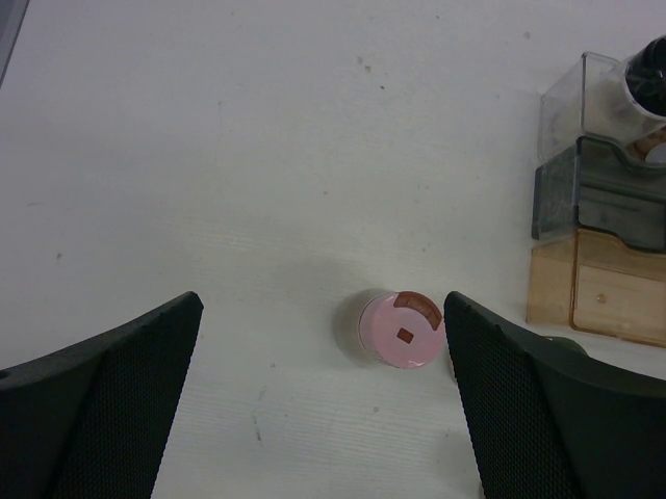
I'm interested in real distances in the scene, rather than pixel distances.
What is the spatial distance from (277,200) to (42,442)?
0.959ft

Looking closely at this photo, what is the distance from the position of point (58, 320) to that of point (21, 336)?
28 millimetres

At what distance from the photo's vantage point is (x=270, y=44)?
14.89 inches

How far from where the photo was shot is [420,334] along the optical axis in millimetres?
244

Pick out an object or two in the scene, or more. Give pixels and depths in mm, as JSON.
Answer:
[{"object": "pink-capped jar", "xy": [401, 330], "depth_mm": 243}]

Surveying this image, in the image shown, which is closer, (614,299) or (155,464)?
(155,464)

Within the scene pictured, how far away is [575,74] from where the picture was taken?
13.97 inches

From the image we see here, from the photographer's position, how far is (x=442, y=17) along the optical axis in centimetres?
41.1

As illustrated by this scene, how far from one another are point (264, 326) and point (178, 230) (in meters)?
0.11

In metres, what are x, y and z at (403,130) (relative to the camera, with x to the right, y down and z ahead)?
(0.060, -0.116, 0.383)

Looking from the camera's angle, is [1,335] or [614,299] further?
[614,299]

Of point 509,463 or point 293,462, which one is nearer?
point 509,463

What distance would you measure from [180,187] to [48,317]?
143 millimetres

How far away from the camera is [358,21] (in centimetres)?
39.6

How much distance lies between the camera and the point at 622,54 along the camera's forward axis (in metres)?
0.43

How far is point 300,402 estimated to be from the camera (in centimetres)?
32.8

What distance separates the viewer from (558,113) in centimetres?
37.3

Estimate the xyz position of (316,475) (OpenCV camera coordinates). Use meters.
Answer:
(-0.018, 0.177, 0.320)
